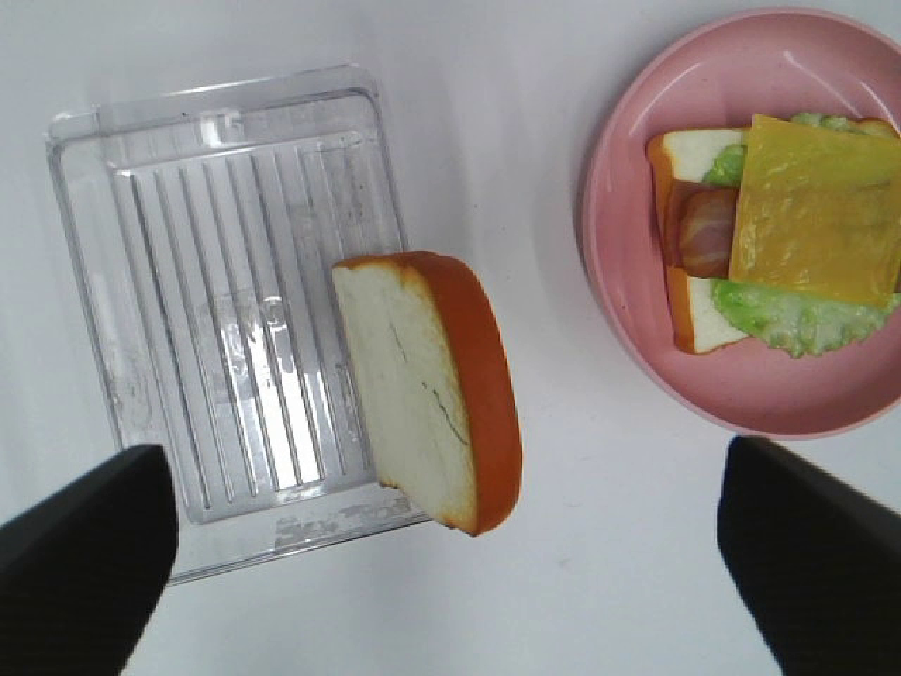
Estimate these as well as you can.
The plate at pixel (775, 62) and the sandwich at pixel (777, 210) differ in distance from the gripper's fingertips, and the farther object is the plate.
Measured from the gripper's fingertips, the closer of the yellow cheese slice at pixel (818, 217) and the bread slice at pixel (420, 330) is the bread slice.
